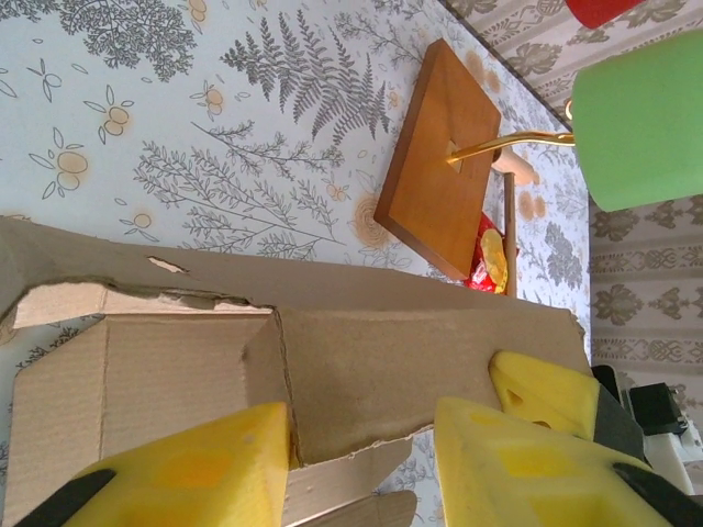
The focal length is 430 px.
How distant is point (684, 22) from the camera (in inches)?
18.79

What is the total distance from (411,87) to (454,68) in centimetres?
5.8

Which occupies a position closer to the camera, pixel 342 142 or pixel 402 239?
pixel 342 142

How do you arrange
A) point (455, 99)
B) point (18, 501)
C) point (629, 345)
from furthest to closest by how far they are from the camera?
1. point (629, 345)
2. point (455, 99)
3. point (18, 501)

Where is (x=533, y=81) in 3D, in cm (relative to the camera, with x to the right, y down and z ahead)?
(25.0, -25.6, 59.6)

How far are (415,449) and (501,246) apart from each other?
0.23 m

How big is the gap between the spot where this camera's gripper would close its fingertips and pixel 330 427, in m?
0.009

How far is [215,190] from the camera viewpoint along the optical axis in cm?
26.8

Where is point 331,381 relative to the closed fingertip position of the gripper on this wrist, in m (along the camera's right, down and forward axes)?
(-0.008, -0.006, 0.011)

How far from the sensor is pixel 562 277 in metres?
0.61

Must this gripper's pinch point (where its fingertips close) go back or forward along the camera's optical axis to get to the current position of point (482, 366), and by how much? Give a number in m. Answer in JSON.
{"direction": "forward", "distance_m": 0.060}

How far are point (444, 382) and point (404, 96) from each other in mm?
334

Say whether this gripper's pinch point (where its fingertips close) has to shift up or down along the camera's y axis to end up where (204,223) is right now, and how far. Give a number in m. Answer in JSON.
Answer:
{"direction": "up", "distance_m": 0.059}

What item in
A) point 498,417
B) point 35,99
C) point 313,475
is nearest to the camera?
point 498,417

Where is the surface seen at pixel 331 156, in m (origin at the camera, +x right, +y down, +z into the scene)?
(-0.019, -0.084, 0.335)

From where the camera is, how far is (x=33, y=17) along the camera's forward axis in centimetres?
21.2

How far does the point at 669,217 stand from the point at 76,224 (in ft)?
2.54

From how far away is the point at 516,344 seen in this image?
0.17 meters

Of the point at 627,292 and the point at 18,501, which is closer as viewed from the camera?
the point at 18,501

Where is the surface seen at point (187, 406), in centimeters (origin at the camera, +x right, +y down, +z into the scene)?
(-9.4, 7.9, 23.7)

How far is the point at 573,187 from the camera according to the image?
667mm

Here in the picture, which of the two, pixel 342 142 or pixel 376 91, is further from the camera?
pixel 376 91

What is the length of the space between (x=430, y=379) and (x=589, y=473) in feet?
0.23

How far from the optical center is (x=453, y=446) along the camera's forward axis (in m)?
0.08

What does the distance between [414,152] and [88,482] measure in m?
0.35

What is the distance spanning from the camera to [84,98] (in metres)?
0.22

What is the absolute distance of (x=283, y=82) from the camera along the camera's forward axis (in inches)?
12.25
